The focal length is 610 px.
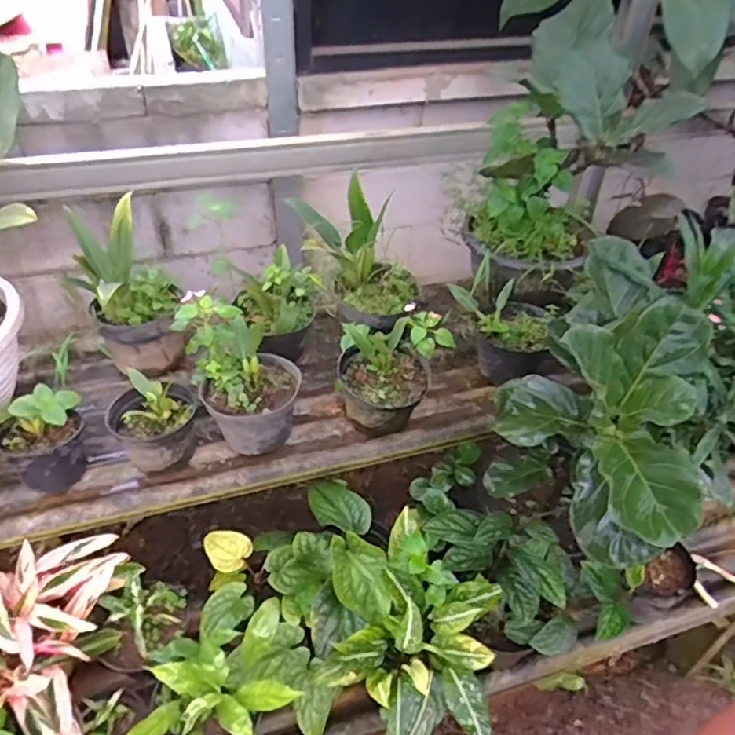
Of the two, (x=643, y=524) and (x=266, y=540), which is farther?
(x=266, y=540)

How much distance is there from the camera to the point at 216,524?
1.77 m

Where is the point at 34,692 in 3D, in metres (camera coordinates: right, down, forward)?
(-0.502, 0.491, 0.915)

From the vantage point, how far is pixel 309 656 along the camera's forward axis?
1016mm

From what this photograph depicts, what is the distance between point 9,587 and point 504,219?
3.821 feet

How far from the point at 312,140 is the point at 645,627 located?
1.24m

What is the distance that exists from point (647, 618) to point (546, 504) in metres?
0.32

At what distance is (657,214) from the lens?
1356 mm

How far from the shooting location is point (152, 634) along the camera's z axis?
3.523 ft

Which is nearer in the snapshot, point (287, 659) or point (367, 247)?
point (287, 659)

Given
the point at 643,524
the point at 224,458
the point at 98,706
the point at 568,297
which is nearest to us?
the point at 643,524

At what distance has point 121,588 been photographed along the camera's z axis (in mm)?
1060

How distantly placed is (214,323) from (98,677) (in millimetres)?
615

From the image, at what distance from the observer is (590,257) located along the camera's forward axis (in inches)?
38.97

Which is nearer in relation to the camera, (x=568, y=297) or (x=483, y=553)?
(x=483, y=553)

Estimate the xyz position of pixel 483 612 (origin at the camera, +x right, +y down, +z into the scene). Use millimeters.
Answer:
(196, 414, 1028)

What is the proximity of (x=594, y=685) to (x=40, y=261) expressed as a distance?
1.84 m

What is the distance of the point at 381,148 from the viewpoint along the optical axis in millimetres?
1393

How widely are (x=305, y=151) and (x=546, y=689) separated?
145.0cm

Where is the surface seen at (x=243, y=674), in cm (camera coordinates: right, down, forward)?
(-20.6, 50.7, 100.4)

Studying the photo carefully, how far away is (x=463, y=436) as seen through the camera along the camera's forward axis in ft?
3.94

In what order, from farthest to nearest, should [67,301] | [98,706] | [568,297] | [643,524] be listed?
[67,301] > [568,297] > [98,706] > [643,524]

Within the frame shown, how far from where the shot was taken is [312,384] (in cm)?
130.4
